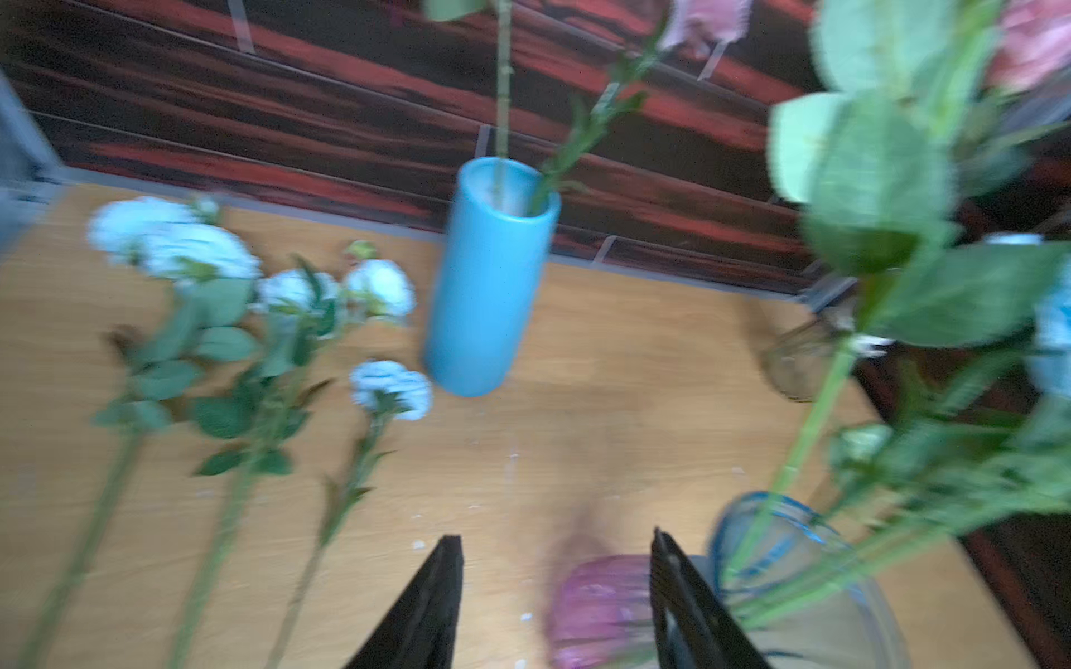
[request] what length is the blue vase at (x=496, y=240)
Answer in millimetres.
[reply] Probably 217 millimetres.
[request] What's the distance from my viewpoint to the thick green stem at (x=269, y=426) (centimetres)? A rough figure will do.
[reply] 31 centimetres.
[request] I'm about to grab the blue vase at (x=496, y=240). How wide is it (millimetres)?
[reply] 79 millimetres
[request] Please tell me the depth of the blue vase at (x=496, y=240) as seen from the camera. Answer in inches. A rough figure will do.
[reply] 10 inches, roughly.
